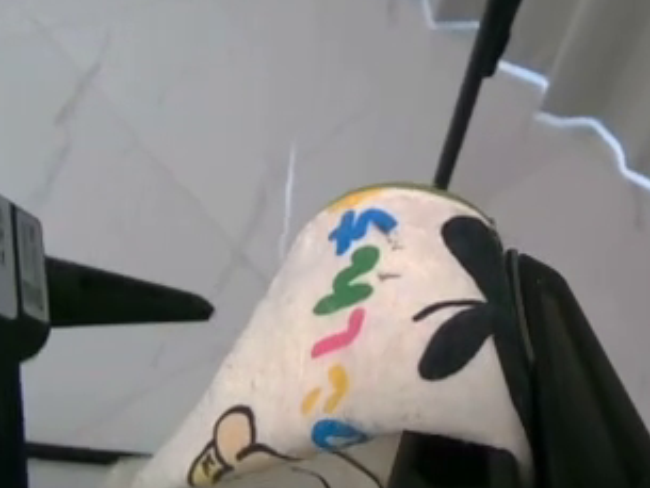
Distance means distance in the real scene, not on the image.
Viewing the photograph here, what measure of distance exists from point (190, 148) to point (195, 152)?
13 mm

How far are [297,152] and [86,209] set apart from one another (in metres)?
0.388

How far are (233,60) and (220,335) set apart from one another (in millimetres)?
651

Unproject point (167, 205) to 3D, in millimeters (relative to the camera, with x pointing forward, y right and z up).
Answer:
(1253, -262, 64)

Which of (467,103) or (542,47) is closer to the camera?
(467,103)

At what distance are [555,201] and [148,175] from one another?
30.41 inches

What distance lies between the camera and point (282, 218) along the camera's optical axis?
1266 millimetres

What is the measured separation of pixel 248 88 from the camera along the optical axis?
4.783 feet

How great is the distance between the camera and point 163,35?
1524 mm

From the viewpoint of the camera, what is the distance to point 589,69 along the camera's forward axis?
1.384m

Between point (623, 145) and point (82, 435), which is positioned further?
point (623, 145)

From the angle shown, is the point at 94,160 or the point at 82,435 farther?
the point at 94,160

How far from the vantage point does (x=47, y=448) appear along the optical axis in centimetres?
97.0

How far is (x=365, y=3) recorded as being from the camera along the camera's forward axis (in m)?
1.663

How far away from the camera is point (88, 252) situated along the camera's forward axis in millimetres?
1177

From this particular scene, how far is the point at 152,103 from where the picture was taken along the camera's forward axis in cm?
139.8

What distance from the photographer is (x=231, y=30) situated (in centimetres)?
155.7

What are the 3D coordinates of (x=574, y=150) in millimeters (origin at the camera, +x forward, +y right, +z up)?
(1446, 542, 206)

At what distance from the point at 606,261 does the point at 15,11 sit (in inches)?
49.34

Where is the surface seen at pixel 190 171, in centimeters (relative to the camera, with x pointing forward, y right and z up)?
(130.4, -23.2, 12.8)

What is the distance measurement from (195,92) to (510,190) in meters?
0.651
